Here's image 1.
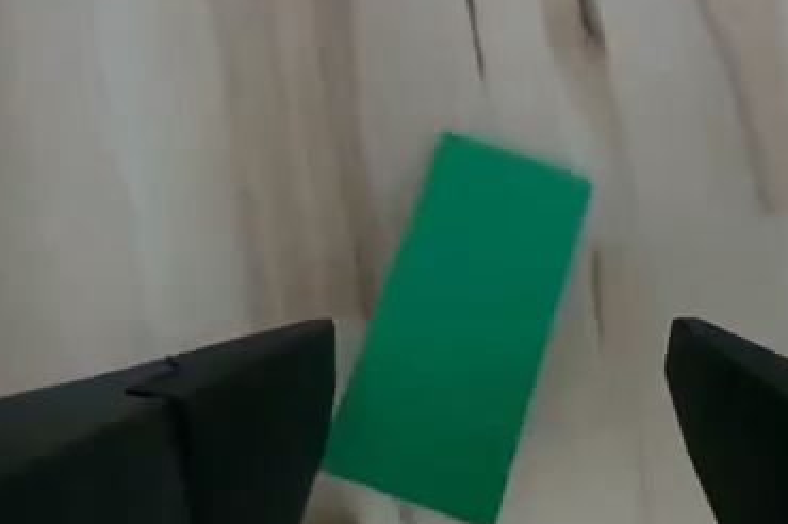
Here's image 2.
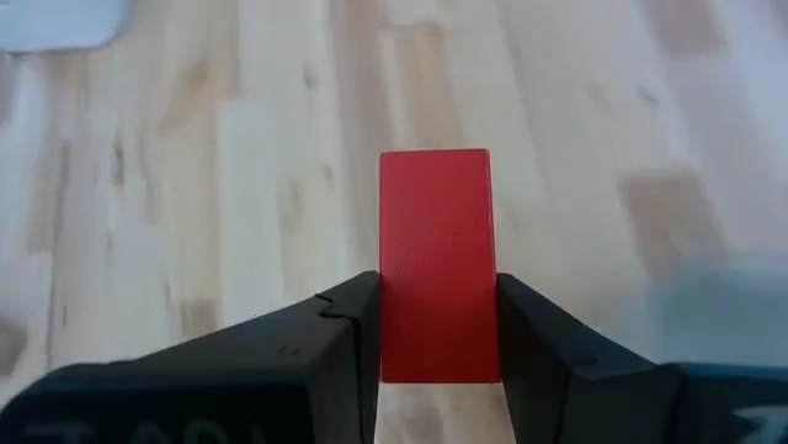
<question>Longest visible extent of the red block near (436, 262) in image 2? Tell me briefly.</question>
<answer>Maybe 6.0 cm.</answer>
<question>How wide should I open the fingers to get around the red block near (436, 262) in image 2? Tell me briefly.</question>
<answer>Probably around 3.0 cm.</answer>
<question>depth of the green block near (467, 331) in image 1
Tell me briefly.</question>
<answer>Somewhere near 11.5 cm.</answer>
